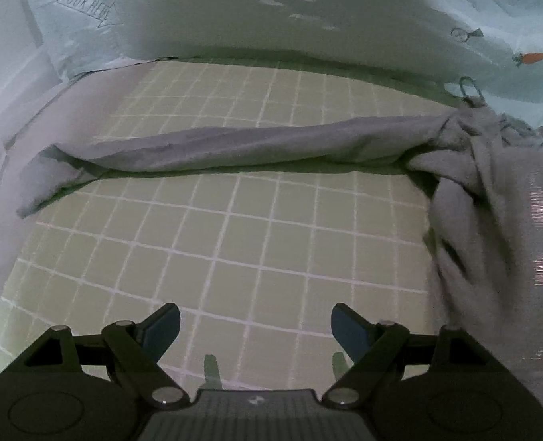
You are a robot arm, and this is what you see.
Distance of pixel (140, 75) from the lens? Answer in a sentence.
In this image, the depth of pixel (140, 75) is roughly 43.1 cm.
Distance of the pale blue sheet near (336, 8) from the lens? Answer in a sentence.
In this image, the depth of the pale blue sheet near (336, 8) is roughly 33.4 cm.
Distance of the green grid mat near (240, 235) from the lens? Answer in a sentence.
In this image, the depth of the green grid mat near (240, 235) is roughly 25.5 cm.
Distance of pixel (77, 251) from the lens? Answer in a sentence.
In this image, the depth of pixel (77, 251) is roughly 23.8 cm.
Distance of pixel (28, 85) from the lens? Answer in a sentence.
In this image, the depth of pixel (28, 85) is roughly 35.4 cm.
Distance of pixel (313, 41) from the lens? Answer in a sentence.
In this image, the depth of pixel (313, 41) is roughly 40.0 cm.
